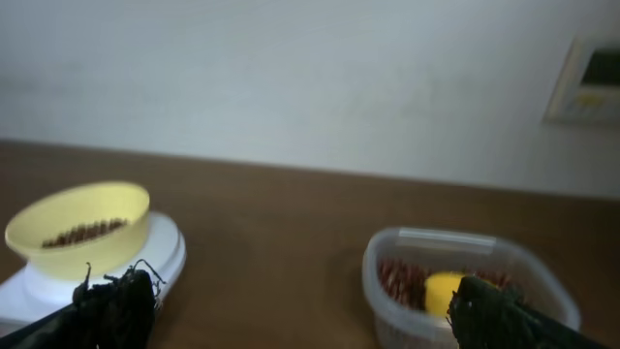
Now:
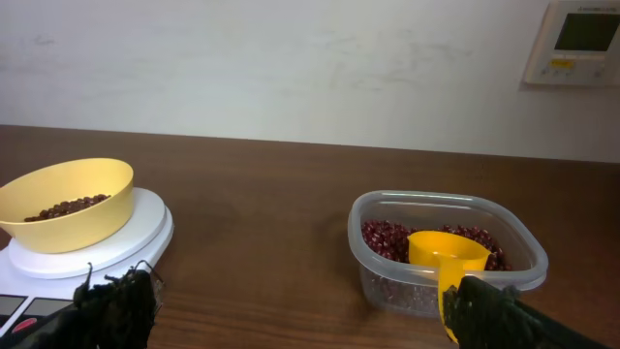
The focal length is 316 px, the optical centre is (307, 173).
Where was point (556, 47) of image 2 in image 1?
[582, 84]
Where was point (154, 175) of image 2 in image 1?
[169, 198]
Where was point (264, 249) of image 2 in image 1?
[276, 283]
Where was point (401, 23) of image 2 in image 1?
[420, 57]
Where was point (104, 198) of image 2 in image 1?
[120, 224]
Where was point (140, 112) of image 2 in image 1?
[161, 135]
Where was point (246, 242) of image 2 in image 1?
[258, 275]
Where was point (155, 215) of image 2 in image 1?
[168, 243]
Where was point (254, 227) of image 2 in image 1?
[266, 259]
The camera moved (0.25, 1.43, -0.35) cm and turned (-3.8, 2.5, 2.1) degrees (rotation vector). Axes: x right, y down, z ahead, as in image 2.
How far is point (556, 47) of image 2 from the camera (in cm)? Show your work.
Same point in image 1: (582, 84)
Lens distortion: small
Corrected for the turn = (582, 84) rotated by (3.8, -2.5, -2.1) degrees = (561, 55)
Parallax in y = 55 - 47 = 8 px, too small to triangulate
Estimated depth ≈ 49.5 cm
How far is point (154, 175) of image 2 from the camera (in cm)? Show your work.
Same point in image 1: (169, 198)
Lens distortion: small
Corrected for the turn = (169, 198) rotated by (3.8, -2.5, -2.1) degrees = (153, 183)
Parallax in y = 183 - 175 = 8 px, too small to triangulate
Estimated depth ≈ 49.8 cm
